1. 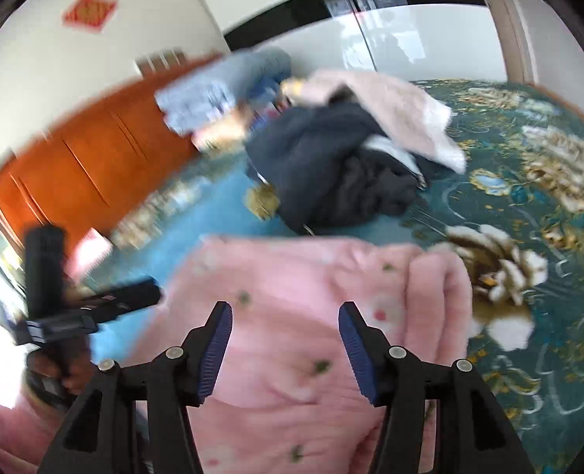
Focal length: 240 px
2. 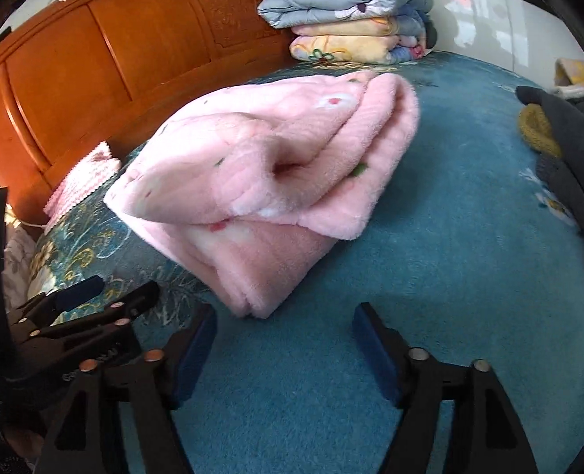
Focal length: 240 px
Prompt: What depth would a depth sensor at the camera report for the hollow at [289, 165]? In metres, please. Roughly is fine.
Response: 0.11

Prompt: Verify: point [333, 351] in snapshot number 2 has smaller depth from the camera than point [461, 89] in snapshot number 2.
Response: Yep.

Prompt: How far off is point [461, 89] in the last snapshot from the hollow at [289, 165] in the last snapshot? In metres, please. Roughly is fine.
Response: 0.53

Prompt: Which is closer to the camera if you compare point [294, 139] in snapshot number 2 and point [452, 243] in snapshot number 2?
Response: point [294, 139] in snapshot number 2

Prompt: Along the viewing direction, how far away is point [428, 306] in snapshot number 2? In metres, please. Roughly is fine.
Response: 0.11

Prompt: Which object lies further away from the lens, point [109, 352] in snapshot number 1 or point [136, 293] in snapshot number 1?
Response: point [109, 352] in snapshot number 1

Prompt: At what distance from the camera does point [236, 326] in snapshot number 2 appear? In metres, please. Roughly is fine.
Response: 0.13

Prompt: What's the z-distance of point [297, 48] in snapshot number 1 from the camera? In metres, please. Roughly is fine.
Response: 1.42

